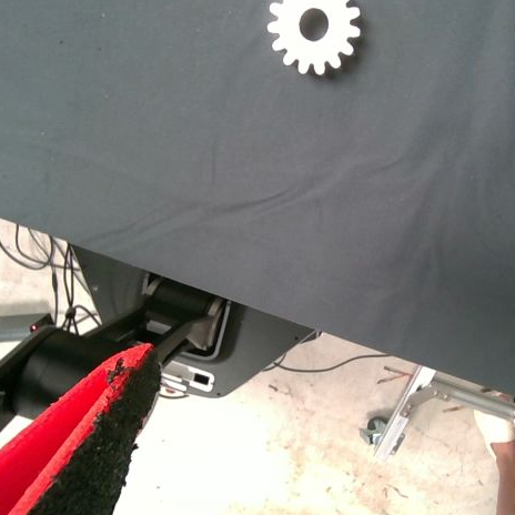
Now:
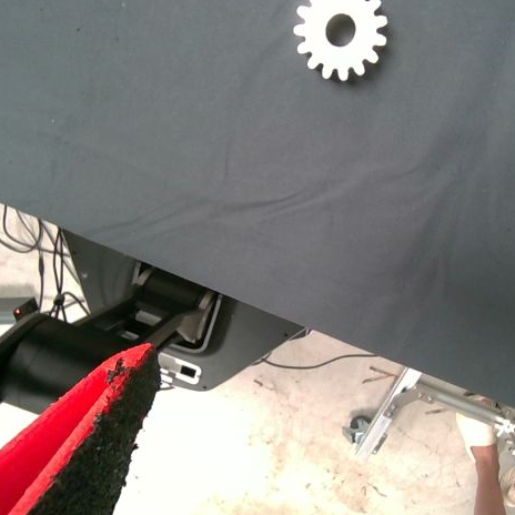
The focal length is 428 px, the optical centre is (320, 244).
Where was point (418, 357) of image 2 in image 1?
[419, 350]
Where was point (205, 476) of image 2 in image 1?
[226, 484]
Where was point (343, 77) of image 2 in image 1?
[319, 71]
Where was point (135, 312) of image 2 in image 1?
[146, 322]
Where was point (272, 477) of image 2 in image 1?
[292, 482]
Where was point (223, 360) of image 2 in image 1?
[235, 365]
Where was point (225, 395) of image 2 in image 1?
[241, 402]
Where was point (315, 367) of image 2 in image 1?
[329, 370]
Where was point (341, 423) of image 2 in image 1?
[358, 425]
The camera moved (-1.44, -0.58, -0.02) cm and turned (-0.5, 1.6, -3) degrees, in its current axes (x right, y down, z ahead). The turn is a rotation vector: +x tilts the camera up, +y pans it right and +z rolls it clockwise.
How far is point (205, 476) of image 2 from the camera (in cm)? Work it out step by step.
Same point in image 1: (226, 484)
Lens distortion: small
With the camera's turn undone = (226, 484) rotated by (0.5, -1.6, 3) degrees = (201, 475)
Shift in x = 201 - 205 = -4 px, too small to triangulate
Estimated depth ≈ 143.8 cm
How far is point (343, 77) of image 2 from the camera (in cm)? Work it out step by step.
Same point in image 1: (319, 71)
Lens distortion: small
With the camera's turn undone = (319, 71) rotated by (0.5, -1.6, 3) degrees = (316, 66)
Shift in x = 316 - 343 = -27 px
Pixels from centre = 316 - 320 = -4 px
Depth = (focal length * move right - pixels from centre * move ahead) / shift = (428 * (-1.44) - (-4) * (-0.02)) / (-27) = (-616.32 - 0.08) / (-27) = -616.4 / (-27) = 22.8 cm
